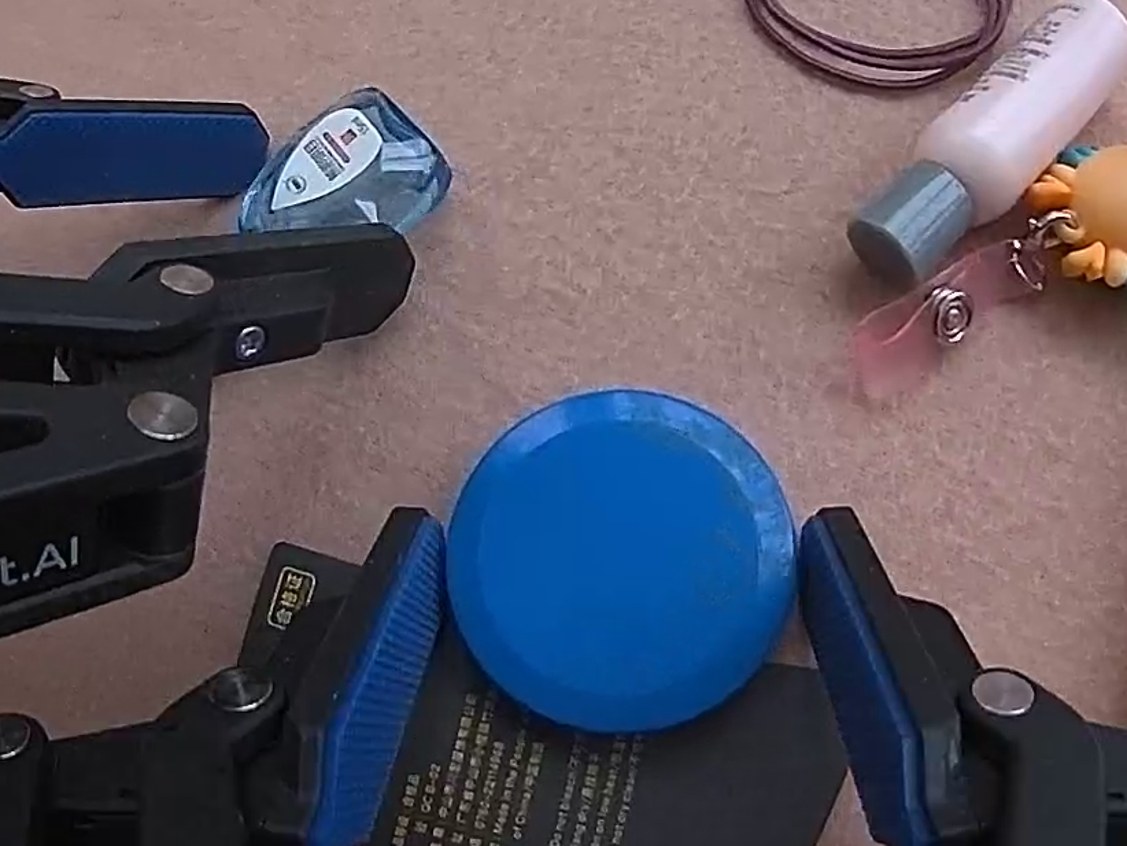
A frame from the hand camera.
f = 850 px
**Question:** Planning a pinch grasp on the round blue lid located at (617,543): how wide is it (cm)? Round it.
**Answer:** 5 cm

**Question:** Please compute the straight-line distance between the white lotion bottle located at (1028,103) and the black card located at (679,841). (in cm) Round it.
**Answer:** 13 cm

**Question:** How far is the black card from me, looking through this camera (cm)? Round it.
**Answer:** 11 cm

